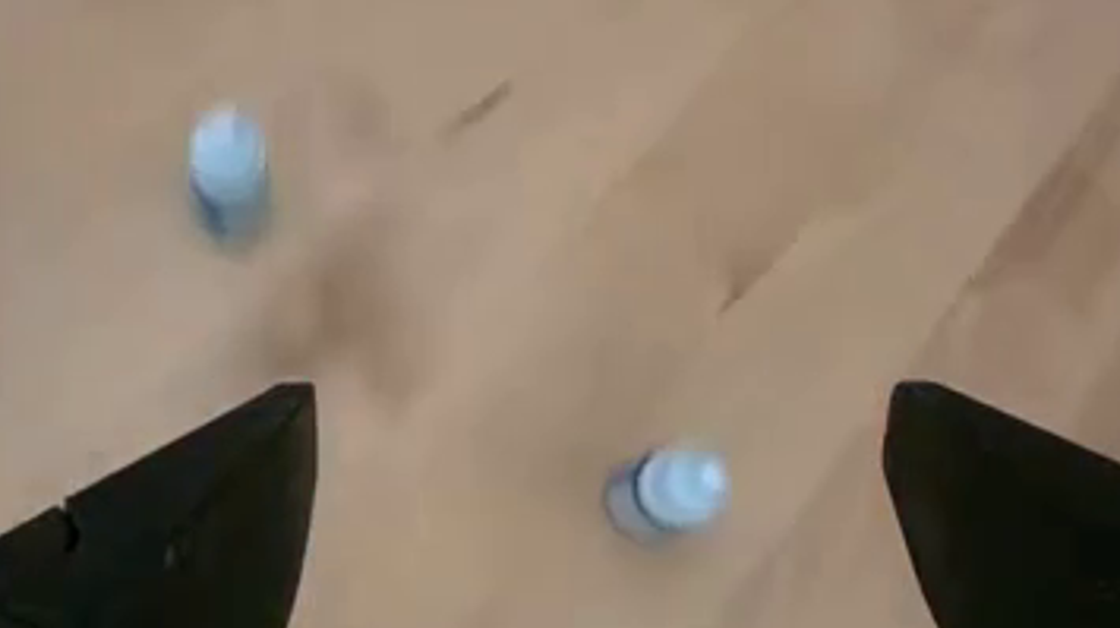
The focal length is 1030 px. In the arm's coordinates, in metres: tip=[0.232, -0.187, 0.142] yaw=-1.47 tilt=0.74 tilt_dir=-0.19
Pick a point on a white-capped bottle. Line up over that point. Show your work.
White-capped bottle: pixel (667, 493)
Going straight down, the gripper lands at: (362, 536)
Offset right in the picture: about 0.061 m
Offset up in the picture: about 0.007 m
Picture right, in the arm's axes = (cos(yaw), sin(yaw)) = (cos(-1.47), sin(-1.47)) = (0.101, -0.995)
Picture up, in the arm's axes = (-sin(yaw), cos(yaw)) = (0.995, 0.101)
Move = offset right * picture right + offset up * picture up = 0.061 * (0.101, -0.995) + 0.007 * (0.995, 0.101) = (0.013, -0.060) m
Goal = tip + move = (0.232, -0.187) + (0.013, -0.060) = (0.245, -0.247) m
Length of the move = sqrt(0.013^2 + (-0.060)^2) = 0.061 m
Lined up before the move (within 0.02 m)? 0.061 >= 0.02, so no
